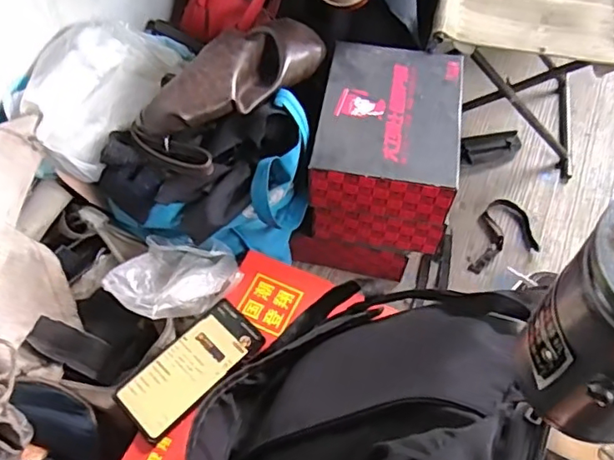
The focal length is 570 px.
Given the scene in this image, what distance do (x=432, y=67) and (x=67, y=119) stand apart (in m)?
0.432

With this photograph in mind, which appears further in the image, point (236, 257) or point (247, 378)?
point (236, 257)

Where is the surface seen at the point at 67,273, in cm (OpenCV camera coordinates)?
(-26.8, 4.9, 63.9)

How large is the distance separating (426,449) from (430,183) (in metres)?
0.379

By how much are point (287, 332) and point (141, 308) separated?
154 mm

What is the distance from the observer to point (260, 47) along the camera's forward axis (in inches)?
26.37

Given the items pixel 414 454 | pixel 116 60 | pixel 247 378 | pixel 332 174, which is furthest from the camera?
pixel 116 60

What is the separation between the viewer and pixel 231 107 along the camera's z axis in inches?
24.02

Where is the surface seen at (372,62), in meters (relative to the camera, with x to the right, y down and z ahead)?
(0.080, -0.205, 0.695)

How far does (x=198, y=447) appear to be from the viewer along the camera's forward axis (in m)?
0.446

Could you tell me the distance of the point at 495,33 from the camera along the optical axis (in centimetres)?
70.7

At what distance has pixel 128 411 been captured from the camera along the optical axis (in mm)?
579

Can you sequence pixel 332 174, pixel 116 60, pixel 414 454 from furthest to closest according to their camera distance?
pixel 116 60
pixel 332 174
pixel 414 454

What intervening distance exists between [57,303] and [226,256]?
194 millimetres

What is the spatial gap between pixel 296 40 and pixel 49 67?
290 millimetres

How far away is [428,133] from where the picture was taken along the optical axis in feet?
2.119

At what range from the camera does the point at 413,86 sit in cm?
67.8

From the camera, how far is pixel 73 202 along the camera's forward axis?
0.672m

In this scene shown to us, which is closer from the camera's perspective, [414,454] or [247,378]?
[414,454]

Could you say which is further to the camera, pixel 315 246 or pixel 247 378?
pixel 315 246

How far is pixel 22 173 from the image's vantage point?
0.601m

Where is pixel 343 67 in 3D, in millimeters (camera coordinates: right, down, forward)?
(44, -198, 690)

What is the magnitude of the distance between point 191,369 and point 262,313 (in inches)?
3.89
